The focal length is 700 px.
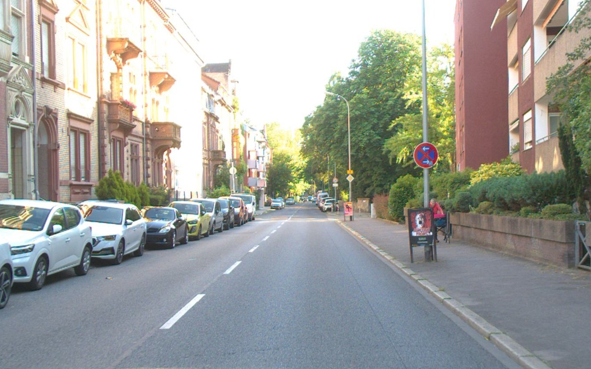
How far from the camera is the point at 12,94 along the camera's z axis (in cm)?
2418

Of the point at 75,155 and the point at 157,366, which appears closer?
the point at 157,366

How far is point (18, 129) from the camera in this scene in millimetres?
25127

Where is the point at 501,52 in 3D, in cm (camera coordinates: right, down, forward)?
(1154, -708, 3918)

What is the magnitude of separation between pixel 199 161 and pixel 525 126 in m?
36.7

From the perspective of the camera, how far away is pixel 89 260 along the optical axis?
15.6 meters

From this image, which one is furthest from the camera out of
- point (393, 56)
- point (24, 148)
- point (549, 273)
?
point (393, 56)

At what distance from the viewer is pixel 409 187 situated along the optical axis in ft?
130

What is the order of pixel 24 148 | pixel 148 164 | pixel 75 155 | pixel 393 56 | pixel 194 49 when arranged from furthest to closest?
pixel 393 56 → pixel 194 49 → pixel 148 164 → pixel 75 155 → pixel 24 148

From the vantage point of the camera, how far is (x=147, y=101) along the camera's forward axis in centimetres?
4318

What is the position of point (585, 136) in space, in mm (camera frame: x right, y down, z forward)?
(4997, -796, 11938)

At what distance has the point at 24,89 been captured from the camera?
81.4 ft

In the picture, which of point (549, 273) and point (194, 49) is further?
point (194, 49)

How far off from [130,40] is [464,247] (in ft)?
70.3

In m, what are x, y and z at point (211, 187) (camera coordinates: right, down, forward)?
(-8.35, 0.29, 70.69)

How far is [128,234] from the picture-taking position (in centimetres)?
1880

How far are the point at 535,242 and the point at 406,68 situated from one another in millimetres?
61510

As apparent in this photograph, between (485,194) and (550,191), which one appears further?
(485,194)

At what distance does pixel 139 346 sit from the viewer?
24.2 ft

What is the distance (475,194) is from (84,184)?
689 inches

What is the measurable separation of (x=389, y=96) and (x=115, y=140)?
40451 millimetres

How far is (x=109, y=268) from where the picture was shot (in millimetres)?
17063

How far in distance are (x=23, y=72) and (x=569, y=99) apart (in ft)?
62.3
